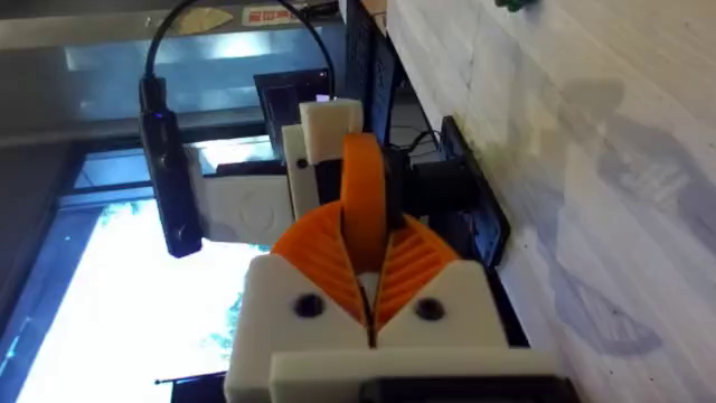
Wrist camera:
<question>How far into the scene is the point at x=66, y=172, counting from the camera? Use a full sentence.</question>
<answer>The distance between the camera and the point at x=66, y=172 comes out to 3.34 m.</answer>
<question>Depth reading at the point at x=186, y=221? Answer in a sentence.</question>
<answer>From the viewpoint of this photo, the point at x=186, y=221 is 0.34 m away.</answer>
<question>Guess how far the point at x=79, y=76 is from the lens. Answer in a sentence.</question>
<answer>The point at x=79, y=76 has a depth from the camera of 3.10 m.</answer>
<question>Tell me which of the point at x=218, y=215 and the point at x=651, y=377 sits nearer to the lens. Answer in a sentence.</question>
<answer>Comparing the point at x=218, y=215 with the point at x=651, y=377, the nearer to the camera is the point at x=651, y=377.</answer>
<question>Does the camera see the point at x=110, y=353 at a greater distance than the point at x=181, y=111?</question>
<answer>No.</answer>
